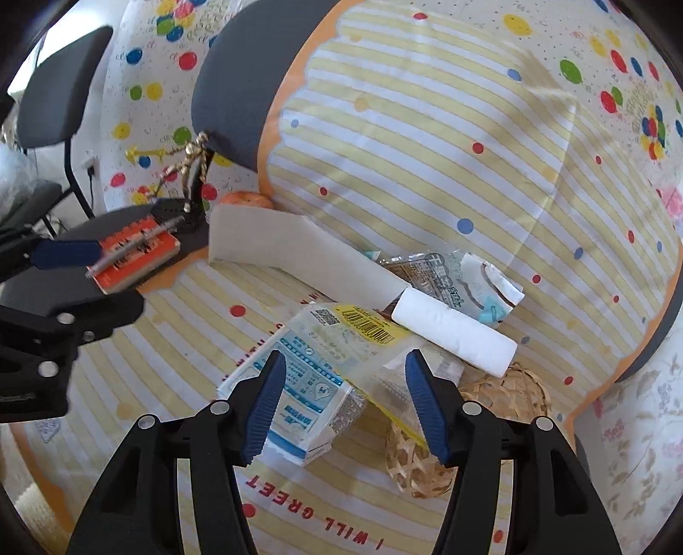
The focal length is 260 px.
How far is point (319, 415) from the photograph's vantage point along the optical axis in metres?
0.141

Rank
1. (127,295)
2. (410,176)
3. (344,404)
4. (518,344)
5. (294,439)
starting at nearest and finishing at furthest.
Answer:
(127,295), (294,439), (344,404), (410,176), (518,344)

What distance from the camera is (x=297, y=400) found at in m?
0.145

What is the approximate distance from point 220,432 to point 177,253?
0.832ft

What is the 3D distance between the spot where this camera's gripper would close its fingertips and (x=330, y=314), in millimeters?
74

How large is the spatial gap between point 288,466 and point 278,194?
0.893ft

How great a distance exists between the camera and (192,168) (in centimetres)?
27.2

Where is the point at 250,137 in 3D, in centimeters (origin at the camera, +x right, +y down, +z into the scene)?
(-10.8, -17.7, 25.2)

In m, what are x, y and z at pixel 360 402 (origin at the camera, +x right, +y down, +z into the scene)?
(0.011, 0.073, 0.162)

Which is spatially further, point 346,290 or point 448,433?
point 346,290

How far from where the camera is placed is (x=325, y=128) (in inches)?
8.61

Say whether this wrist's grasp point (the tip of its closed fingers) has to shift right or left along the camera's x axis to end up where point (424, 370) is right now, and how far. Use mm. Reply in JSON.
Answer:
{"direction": "right", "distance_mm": 31}

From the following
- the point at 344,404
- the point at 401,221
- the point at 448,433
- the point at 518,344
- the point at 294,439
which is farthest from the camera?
the point at 518,344

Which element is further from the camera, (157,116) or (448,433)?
(157,116)

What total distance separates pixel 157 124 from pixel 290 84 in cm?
39.5

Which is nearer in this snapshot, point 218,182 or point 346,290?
point 346,290

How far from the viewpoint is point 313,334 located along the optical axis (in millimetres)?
186

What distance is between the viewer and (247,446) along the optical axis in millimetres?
65

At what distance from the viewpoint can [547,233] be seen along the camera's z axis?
188 mm

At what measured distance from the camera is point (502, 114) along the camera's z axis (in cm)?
15.6

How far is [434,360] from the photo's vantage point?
169 mm

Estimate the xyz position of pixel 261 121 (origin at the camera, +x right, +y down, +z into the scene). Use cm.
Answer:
(-9.3, -18.9, 23.8)

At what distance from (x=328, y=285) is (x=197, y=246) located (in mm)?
161

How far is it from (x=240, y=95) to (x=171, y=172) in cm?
12.6

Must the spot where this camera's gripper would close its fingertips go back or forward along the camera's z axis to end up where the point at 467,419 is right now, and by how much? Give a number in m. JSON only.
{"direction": "back", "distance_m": 0.061}

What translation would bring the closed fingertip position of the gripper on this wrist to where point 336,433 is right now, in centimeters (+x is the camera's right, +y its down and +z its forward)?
(-0.6, 4.8, 1.1)

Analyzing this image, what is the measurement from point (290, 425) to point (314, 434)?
1.4 centimetres
